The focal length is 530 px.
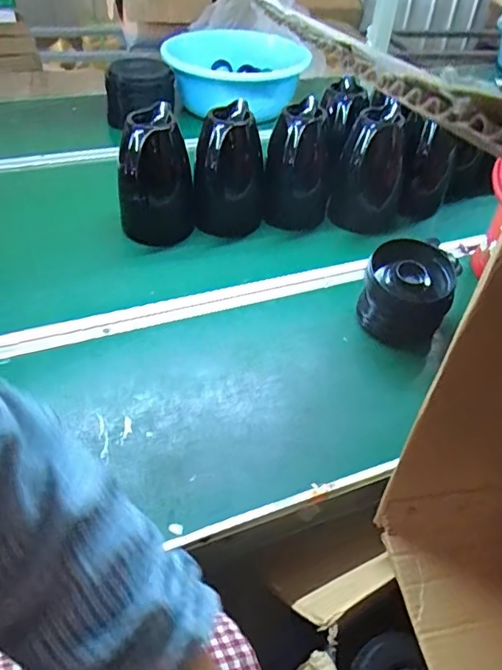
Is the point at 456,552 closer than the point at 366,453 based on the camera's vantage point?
Yes

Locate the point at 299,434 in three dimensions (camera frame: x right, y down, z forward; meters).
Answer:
(0.061, 0.125, 0.661)

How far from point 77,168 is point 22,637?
984 millimetres

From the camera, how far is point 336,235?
3.323ft

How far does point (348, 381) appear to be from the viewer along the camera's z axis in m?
0.71

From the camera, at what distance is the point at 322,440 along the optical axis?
0.65 m

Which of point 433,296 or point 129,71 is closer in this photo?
point 433,296

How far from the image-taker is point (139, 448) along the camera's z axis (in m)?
0.64

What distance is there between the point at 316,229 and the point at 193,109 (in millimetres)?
623

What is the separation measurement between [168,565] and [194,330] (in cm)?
49.3

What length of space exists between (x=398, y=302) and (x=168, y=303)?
1.134 feet

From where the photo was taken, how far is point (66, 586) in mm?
272

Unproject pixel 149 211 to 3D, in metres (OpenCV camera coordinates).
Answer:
(-0.177, -0.215, 0.925)

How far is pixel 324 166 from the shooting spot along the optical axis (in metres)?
1.01

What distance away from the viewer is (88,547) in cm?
28.2

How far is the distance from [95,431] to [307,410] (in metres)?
0.27

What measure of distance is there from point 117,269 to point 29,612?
0.71m

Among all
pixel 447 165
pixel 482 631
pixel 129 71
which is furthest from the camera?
pixel 129 71

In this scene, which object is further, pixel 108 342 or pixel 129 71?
pixel 129 71

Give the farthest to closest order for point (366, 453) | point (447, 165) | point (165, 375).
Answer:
point (447, 165) > point (165, 375) > point (366, 453)

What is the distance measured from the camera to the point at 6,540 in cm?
26.1

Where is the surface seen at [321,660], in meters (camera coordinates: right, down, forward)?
(0.068, 0.315, 0.513)

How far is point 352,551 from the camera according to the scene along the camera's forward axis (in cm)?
63.4
